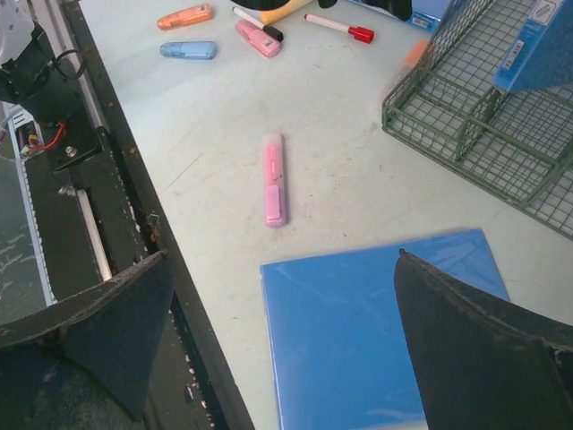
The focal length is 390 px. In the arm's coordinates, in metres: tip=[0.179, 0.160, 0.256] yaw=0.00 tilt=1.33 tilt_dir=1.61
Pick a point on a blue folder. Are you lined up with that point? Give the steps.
Blue folder: at (346, 378)
Where the gripper would land, going straight down: (325, 338)
Error right in the picture: about 0.016 m
Error up in the picture: about -0.035 m
Picture right, in the arm's axes = (cos(yaw), sin(yaw)) = (cos(0.00), sin(0.00)) = (1.000, 0.000)
Picture up, in the arm's axes = (-sin(yaw), cos(yaw)) = (0.000, 1.000)
Move = error right * picture right + error up * picture up = 0.016 * (1.000, 0.000) + (-0.035) * (0.000, 1.000) = (0.016, -0.035) m
Goal = tip + move = (0.179, 0.160) + (0.016, -0.035) = (0.195, 0.125) m
Distance to move = sqrt(0.016^2 + (-0.035)^2) = 0.038 m
Lined up (within 0.02 m)? 0.038 >= 0.02, so no
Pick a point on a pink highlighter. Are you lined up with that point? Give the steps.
Pink highlighter: at (274, 190)
Where the gripper would land, going straight down: (325, 338)
Error right in the picture: about -0.049 m
Error up in the picture: about 0.158 m
Picture right, in the arm's axes = (cos(yaw), sin(yaw)) = (cos(0.00), sin(0.00)) = (1.000, 0.000)
Picture up, in the arm's axes = (-sin(yaw), cos(yaw)) = (0.000, 1.000)
Move = error right * picture right + error up * picture up = -0.049 * (1.000, 0.000) + 0.158 * (0.000, 1.000) = (-0.049, 0.158) m
Goal = tip + move = (0.179, 0.160) + (-0.049, 0.158) = (0.130, 0.318) m
Distance to move = sqrt((-0.049)^2 + 0.158^2) = 0.165 m
Lined up (within 0.02 m)? 0.165 >= 0.02, so no
